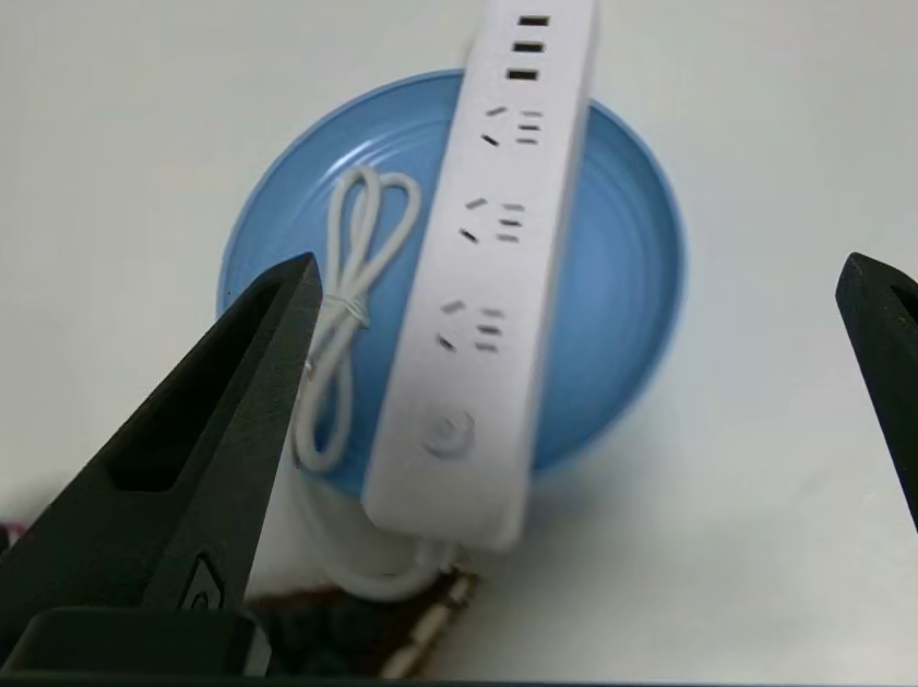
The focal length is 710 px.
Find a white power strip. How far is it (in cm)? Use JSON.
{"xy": [459, 419], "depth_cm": 23.1}
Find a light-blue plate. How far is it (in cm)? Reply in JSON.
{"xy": [385, 132], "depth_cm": 34.8}
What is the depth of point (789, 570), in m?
0.257
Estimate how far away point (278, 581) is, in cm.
28.1
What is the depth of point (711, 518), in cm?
26.8
